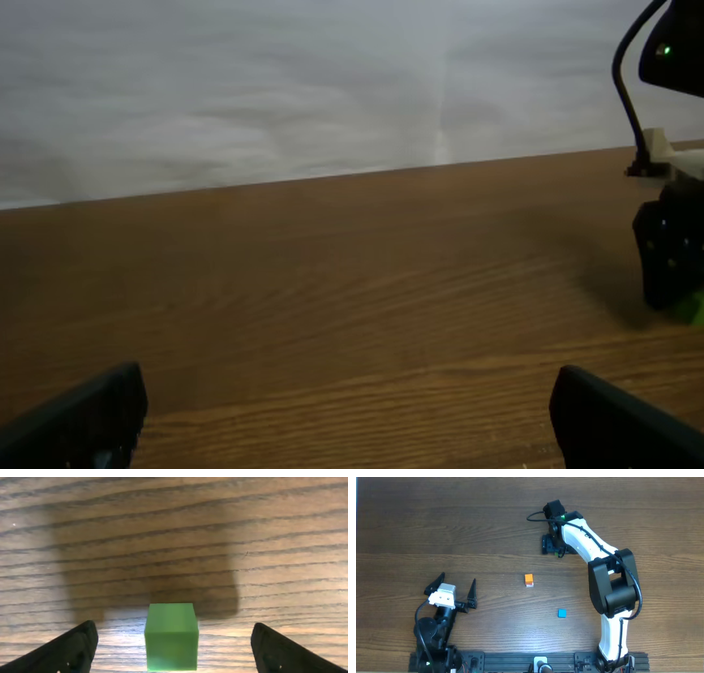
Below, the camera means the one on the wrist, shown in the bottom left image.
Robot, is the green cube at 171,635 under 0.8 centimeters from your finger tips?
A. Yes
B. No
B.
